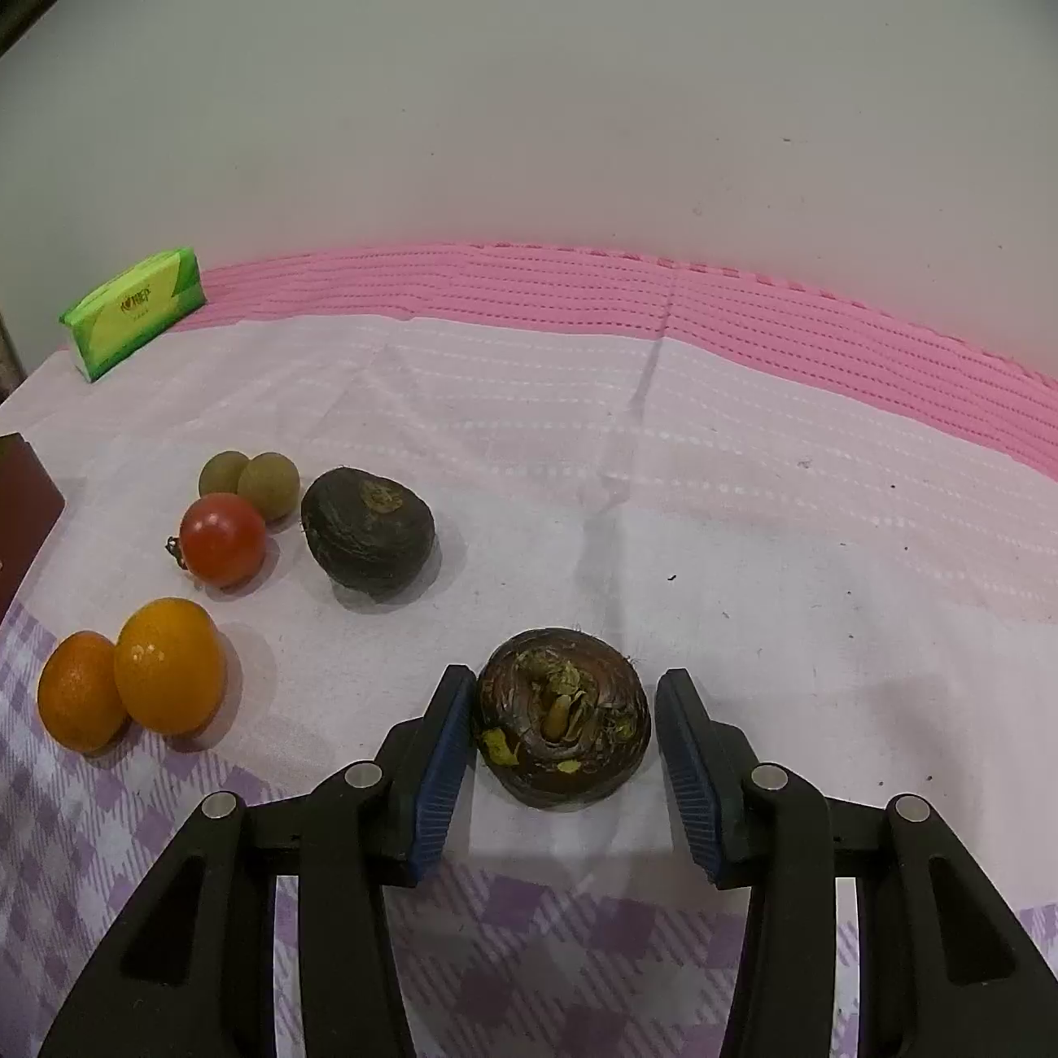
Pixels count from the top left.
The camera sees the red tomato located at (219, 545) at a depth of 5.1 inches.
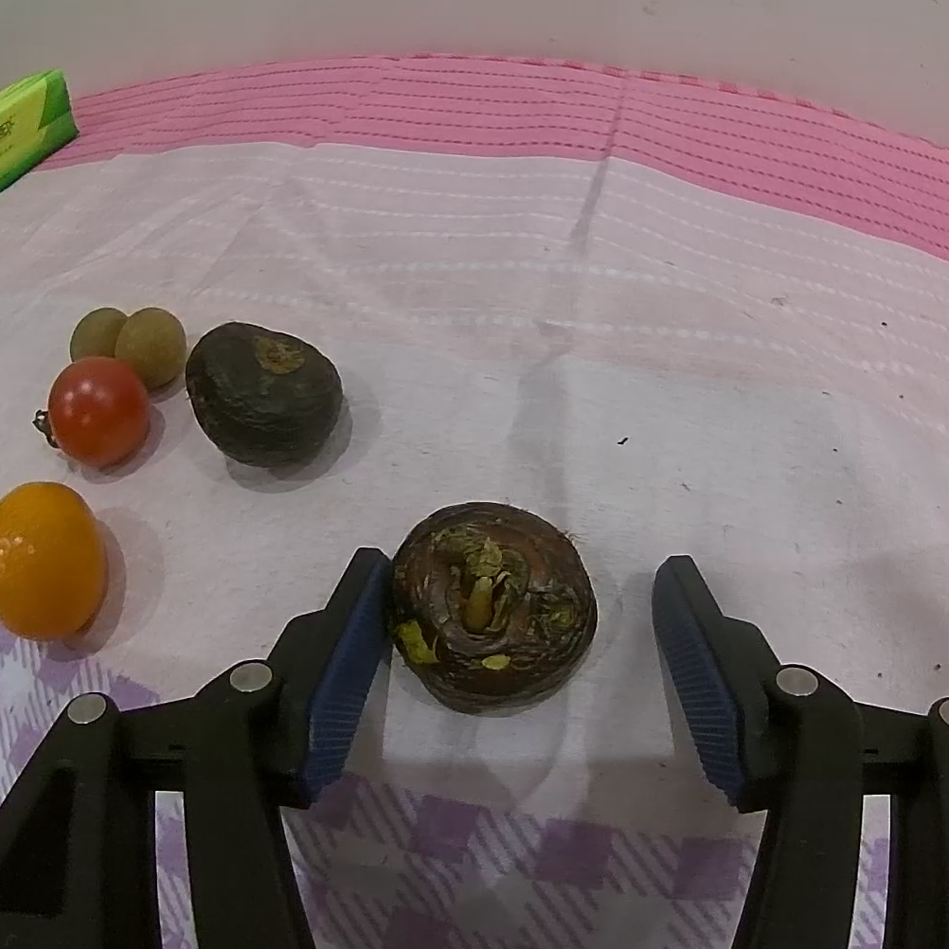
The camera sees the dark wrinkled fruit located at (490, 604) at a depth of 3.8 inches.
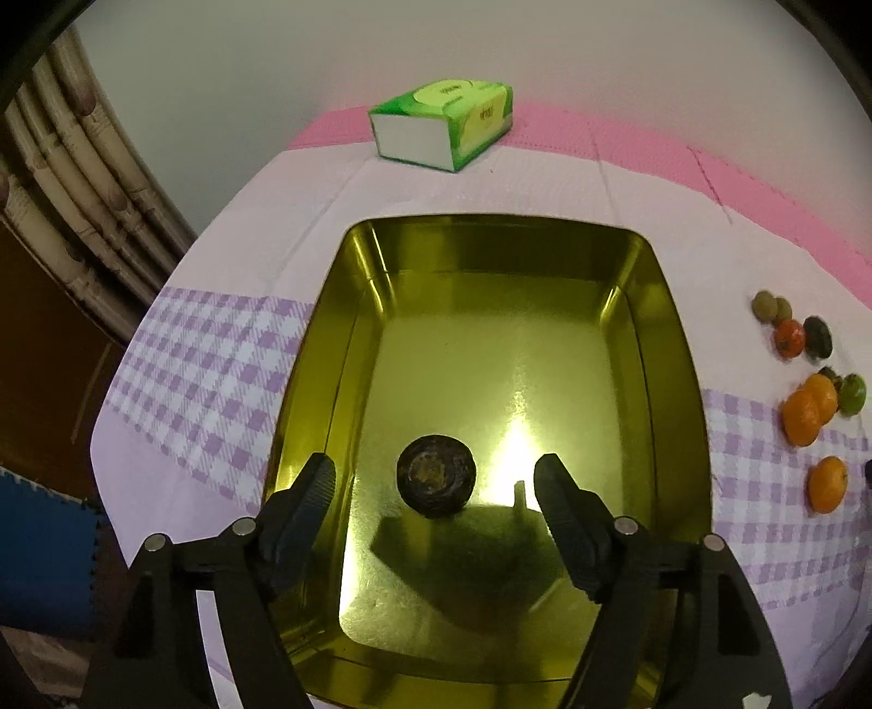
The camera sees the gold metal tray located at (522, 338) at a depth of 7.3 inches.
